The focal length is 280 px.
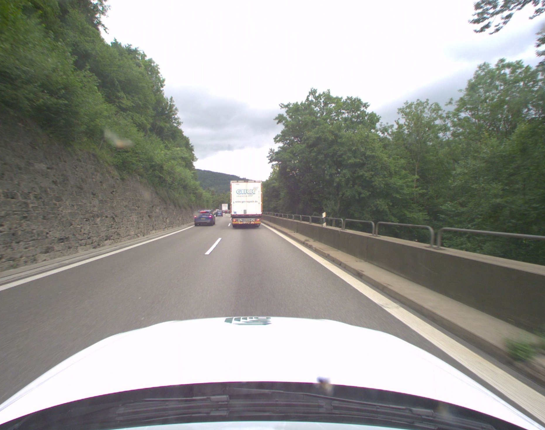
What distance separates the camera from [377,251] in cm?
749

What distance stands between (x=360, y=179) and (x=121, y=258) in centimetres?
2037

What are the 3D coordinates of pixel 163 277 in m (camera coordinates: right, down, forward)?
(-2.54, 1.43, 6.33)

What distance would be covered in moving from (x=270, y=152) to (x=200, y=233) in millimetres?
31088

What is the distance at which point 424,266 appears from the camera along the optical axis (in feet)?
18.3

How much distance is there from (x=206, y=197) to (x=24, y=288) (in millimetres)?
52615

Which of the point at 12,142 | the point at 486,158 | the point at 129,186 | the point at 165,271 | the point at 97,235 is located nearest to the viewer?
the point at 165,271

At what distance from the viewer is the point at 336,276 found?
21.8 ft

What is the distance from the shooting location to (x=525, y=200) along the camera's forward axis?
39.6ft

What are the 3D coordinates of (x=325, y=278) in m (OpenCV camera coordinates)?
(1.14, 1.39, 6.46)

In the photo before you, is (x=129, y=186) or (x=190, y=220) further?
(x=190, y=220)

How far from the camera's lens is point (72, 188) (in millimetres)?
10033

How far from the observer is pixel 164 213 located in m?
21.8

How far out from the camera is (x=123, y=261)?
832 cm

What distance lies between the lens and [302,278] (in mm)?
6378

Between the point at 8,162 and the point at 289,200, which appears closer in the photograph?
the point at 8,162

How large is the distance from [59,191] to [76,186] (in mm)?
998

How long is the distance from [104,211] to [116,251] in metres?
2.80

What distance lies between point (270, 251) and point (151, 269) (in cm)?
457

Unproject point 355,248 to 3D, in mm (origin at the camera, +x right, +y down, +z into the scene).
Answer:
(2454, 1007, 8898)

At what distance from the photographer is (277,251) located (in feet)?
34.5

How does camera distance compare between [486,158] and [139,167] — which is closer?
[139,167]

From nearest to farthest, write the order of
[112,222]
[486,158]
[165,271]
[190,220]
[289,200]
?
[165,271], [112,222], [486,158], [190,220], [289,200]
